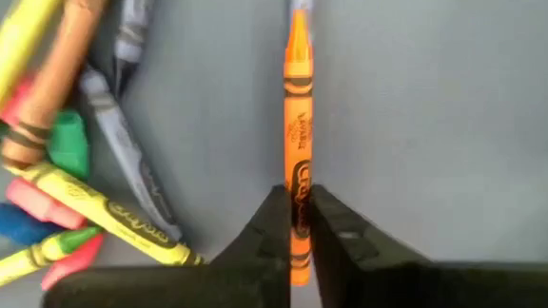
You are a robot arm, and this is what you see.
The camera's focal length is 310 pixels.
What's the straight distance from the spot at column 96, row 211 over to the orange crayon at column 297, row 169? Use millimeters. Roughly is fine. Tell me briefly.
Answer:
Somewhere around 68 mm.
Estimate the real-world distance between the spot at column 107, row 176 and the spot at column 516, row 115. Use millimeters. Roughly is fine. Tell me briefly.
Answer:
About 167 mm.
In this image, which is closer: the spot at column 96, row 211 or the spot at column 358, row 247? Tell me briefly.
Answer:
That's the spot at column 358, row 247.
